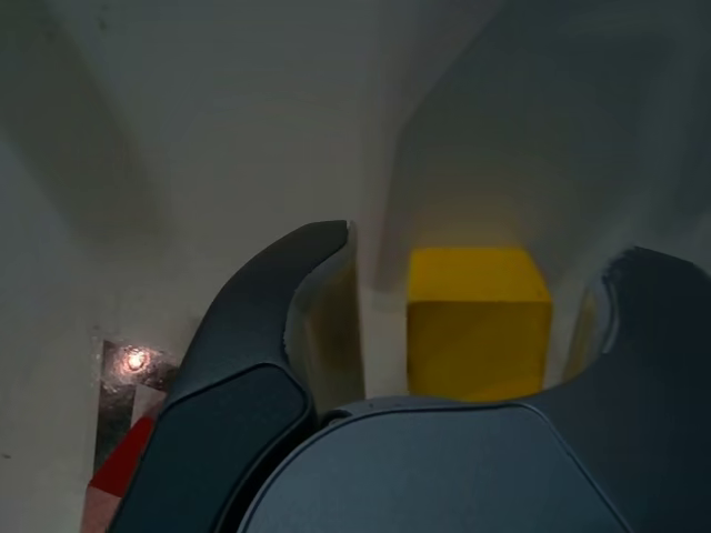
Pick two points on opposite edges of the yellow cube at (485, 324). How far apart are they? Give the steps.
True size: about 4.0 cm
Endpoints: (407, 324), (550, 324)
Apparent size = 550 - 407 = 143 px
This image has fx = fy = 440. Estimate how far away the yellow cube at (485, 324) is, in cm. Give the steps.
Distance = focal length * true size / apparent size = 440 * 4.0 / 143 = 12.3 cm
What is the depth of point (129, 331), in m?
0.196
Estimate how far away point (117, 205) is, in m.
0.168
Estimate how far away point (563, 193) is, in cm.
14.1
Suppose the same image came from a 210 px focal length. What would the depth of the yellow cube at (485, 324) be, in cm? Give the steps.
Distance = focal length * true size / apparent size = 210 * 4.0 / 143 = 5.9 cm
